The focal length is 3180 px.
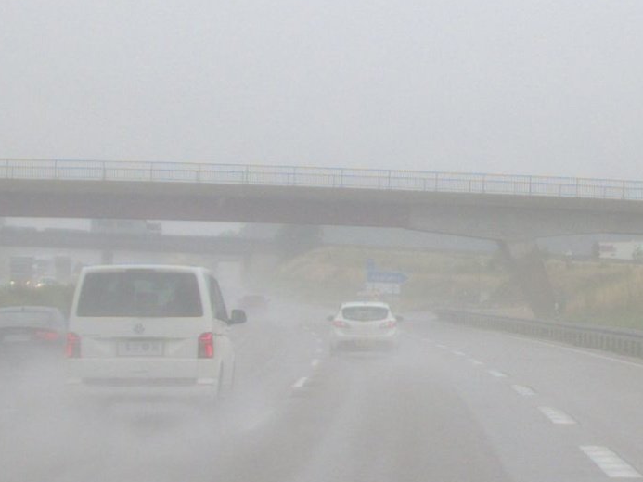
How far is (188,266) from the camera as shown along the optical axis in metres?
37.2

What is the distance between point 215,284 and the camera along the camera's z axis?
122 feet

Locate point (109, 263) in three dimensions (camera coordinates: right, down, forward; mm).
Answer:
(-2459, 269, 37130)

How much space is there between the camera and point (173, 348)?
36931 millimetres

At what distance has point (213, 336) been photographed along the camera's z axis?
3699 cm

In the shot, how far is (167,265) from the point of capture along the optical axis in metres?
37.2

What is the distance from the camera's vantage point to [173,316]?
36991 millimetres

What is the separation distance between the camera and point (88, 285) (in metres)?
37.0

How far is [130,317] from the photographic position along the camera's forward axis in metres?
37.0

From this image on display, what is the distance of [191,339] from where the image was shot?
3699cm

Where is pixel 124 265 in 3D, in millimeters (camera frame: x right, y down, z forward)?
(-2285, 285, 37246)

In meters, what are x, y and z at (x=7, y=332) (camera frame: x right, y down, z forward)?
(-5.72, 1.66, 58.42)
